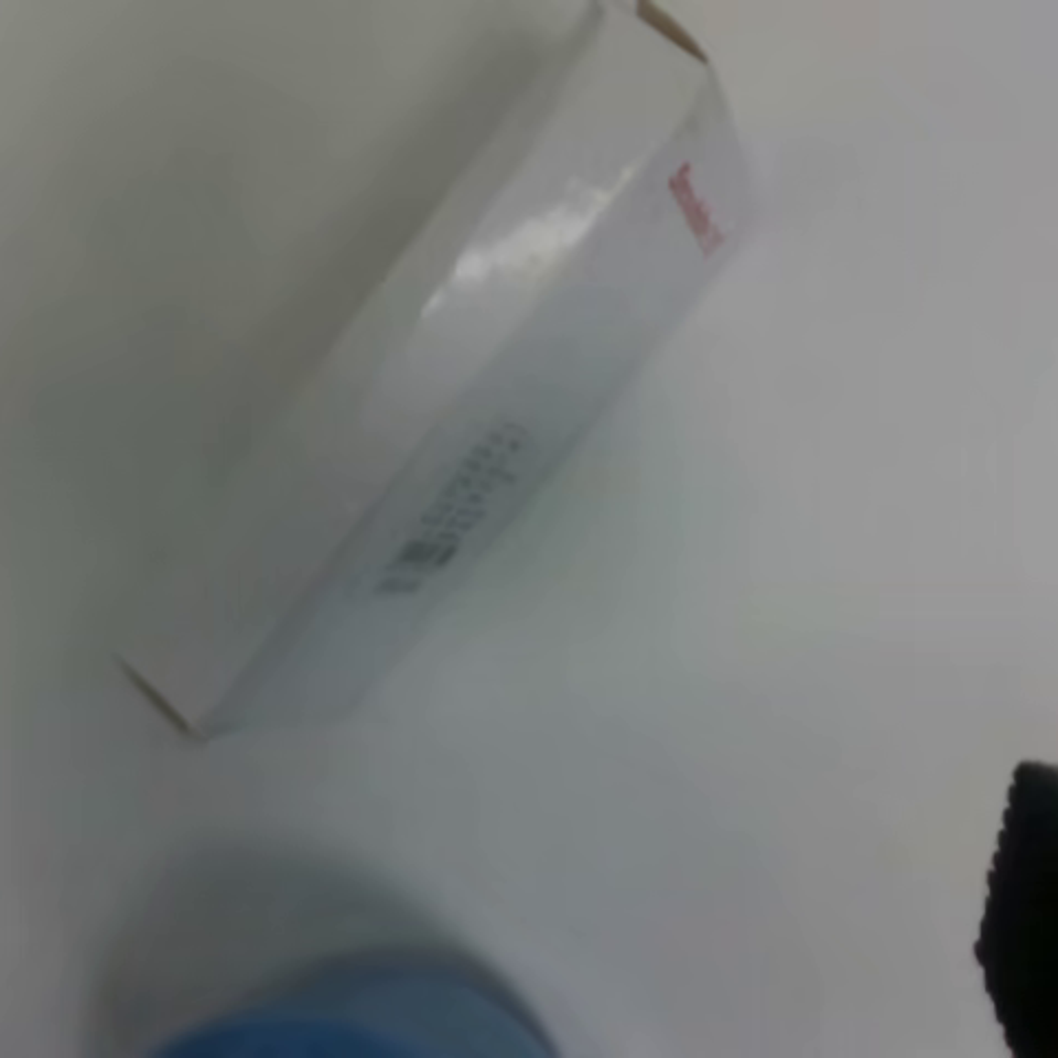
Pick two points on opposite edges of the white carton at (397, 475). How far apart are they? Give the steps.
Actual size ≈ 14.4 cm
Opposite edges: (200, 735), (710, 65)
Size in the image = √((710 − 200)² + (735 − 65)²) = 842 px
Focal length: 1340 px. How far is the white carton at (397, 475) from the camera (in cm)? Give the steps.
Depth = focal length × actual size / size in the image = 1340 × 14.4 / 842 = 22.9 cm
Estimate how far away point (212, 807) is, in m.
0.322
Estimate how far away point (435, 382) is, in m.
0.227
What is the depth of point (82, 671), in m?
0.331
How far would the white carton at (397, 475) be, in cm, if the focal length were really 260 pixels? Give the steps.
Depth = focal length × actual size / size in the image = 260 × 14.4 / 842 = 4.4 cm
